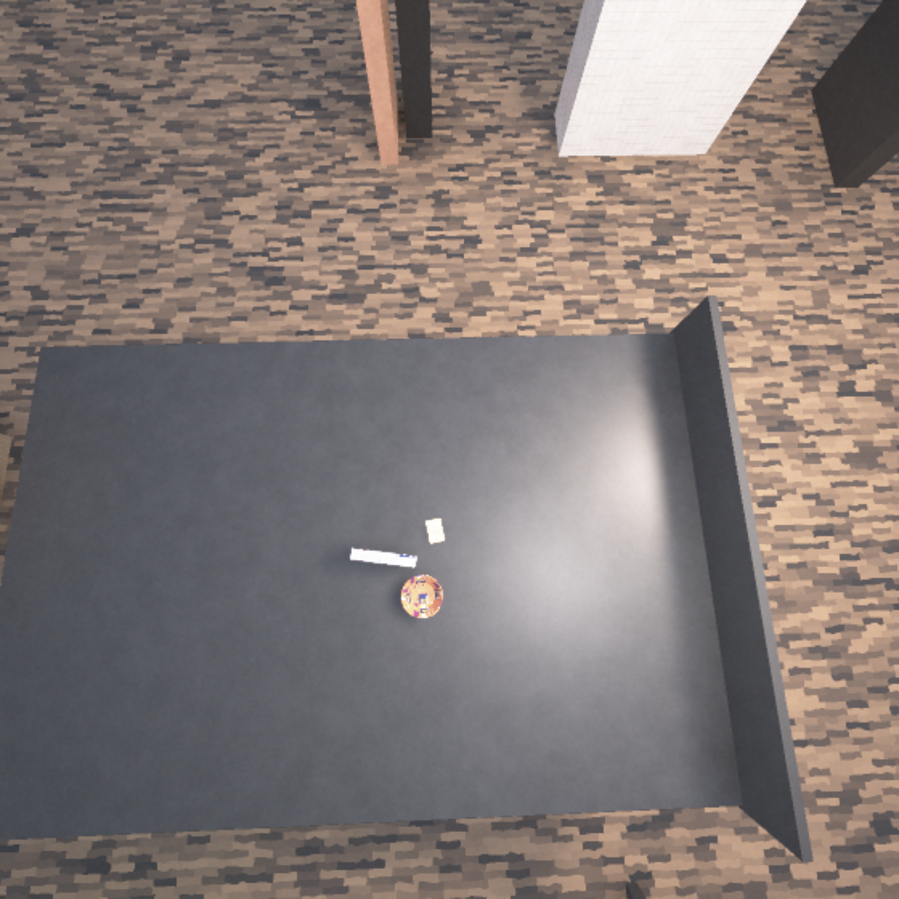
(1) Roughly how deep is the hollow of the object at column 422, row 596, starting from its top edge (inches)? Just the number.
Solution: 1.0
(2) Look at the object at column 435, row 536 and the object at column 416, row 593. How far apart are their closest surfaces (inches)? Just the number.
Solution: 3.0
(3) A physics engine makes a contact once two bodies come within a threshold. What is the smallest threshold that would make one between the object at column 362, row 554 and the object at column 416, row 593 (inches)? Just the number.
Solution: 0.8
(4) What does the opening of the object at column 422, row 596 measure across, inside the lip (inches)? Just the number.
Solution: 3.6
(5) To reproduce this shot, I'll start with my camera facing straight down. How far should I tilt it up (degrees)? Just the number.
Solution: 13
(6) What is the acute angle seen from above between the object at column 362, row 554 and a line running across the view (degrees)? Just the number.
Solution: 7
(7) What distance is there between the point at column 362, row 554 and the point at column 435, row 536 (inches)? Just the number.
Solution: 7.1
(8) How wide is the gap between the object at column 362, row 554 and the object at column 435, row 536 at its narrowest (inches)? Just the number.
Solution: 1.7
